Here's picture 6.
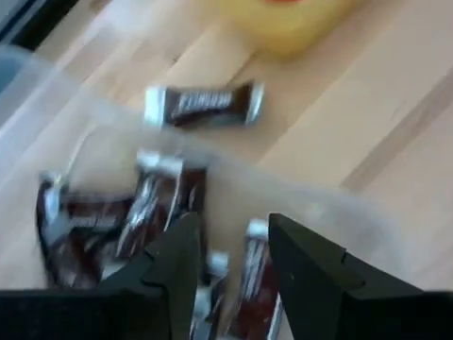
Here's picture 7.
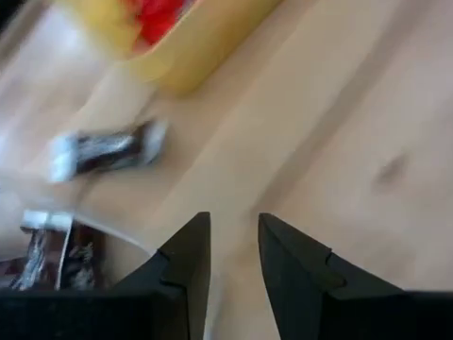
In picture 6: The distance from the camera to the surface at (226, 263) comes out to 7.2 inches.
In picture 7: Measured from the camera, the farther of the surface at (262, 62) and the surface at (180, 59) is the surface at (262, 62).
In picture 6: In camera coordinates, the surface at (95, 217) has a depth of 7.2 inches.
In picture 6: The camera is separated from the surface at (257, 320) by 6.8 inches.
